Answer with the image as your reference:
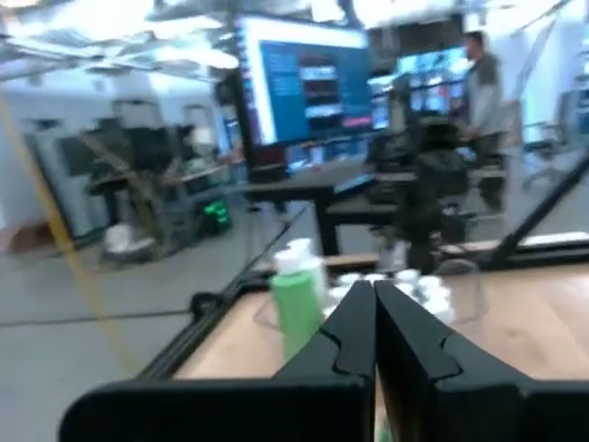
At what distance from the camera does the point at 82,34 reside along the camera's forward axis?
4969mm

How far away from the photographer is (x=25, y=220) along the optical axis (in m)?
5.642

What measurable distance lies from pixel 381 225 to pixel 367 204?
0.093 meters

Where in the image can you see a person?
(476, 74)

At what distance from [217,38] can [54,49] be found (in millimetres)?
1877

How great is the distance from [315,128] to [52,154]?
14.777 ft

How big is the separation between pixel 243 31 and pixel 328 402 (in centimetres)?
133.2

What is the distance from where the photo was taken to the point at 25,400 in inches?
86.53

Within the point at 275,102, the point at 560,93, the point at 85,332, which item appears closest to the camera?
the point at 275,102

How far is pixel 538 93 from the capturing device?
389.8cm

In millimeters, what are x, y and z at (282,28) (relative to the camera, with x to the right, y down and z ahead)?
(-36, -633, 1321)

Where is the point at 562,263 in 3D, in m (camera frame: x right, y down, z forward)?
(0.486, 0.077, 0.672)

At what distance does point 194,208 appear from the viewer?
5089 mm

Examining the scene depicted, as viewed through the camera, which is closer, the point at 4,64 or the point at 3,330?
the point at 3,330

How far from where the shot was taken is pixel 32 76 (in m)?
5.018

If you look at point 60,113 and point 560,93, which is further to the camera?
point 60,113

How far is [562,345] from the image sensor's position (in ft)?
1.504

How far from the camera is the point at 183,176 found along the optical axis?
197.23 inches
